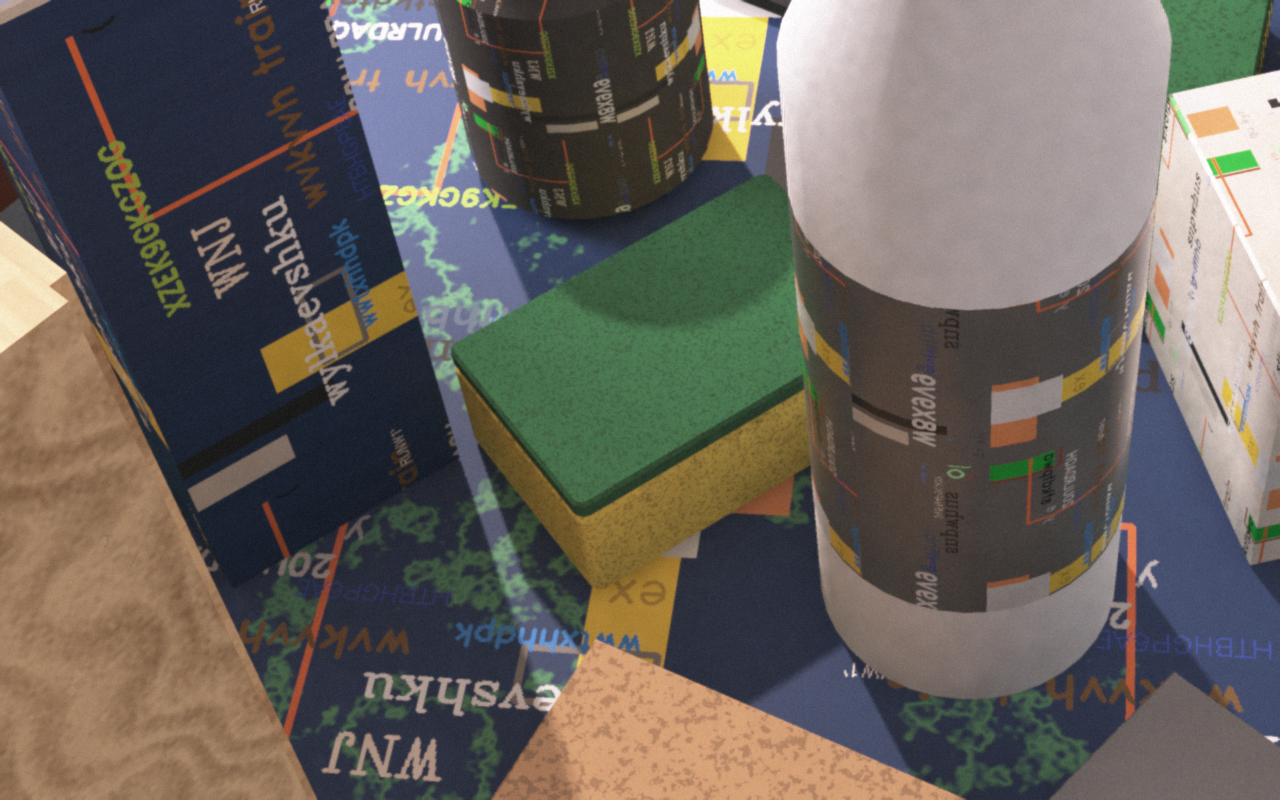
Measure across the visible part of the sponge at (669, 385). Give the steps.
True span ~ 7.7 cm
Edges: (601, 262), (737, 507)
Span in pixels = sqrt((737 - 601)**2 + (507 - 262)**2) = 280 px
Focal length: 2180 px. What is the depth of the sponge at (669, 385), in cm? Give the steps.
Depth = focal length * true span / span in pixels = 2180 * 7.7 / 280 = 60.0 cm
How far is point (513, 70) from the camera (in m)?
0.612
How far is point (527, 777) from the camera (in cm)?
50.7
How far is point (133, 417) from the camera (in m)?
0.350
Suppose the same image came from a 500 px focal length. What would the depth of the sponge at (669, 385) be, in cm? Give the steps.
Depth = focal length * true span / span in pixels = 500 * 7.7 / 280 = 13.8 cm
